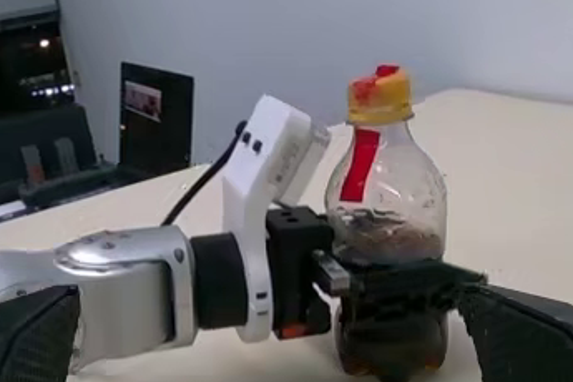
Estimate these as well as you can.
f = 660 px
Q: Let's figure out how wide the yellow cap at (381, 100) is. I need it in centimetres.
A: Approximately 2.8cm
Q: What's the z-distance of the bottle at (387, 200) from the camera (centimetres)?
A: Approximately 30.9cm
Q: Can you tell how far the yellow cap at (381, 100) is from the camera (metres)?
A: Approximately 0.301m
